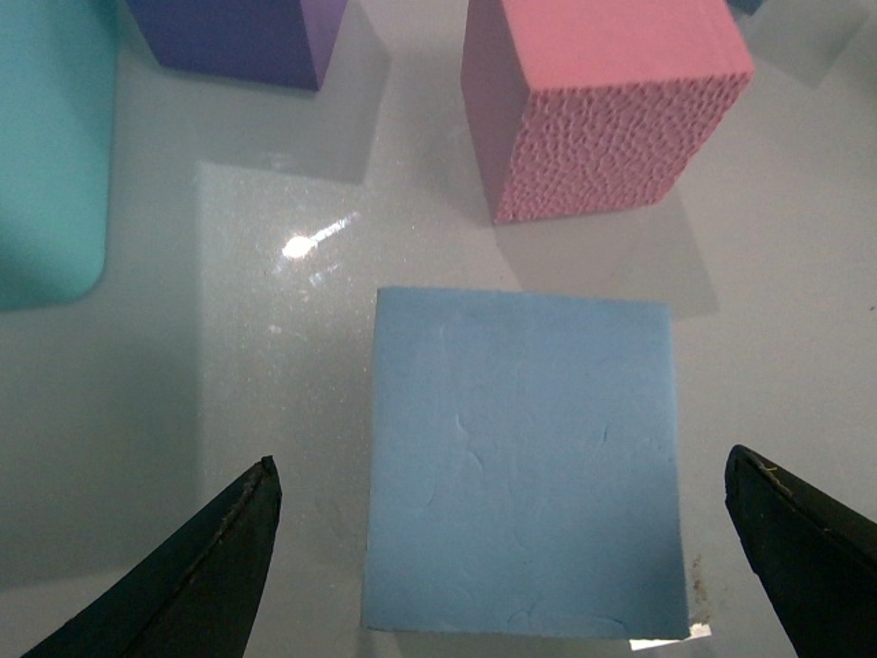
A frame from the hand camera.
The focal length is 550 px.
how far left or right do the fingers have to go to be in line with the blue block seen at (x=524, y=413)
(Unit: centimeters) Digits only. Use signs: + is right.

+0.6

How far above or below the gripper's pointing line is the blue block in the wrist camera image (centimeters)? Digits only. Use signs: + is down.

-0.9

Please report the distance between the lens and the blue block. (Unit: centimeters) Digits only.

9.7

